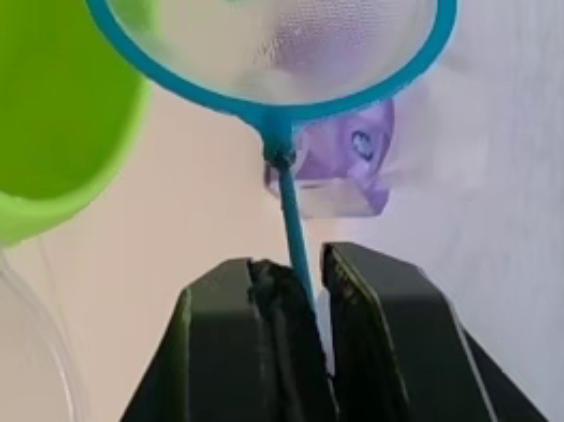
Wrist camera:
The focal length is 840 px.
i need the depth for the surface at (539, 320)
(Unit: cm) ~76.6 cm
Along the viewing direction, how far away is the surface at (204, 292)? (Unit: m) ~0.078 m
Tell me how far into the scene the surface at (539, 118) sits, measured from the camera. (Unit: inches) ~27.5 in
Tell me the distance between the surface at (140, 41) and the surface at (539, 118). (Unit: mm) ~575 mm
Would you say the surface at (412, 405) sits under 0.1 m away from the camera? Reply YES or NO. YES
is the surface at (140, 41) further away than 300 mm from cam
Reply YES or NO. NO
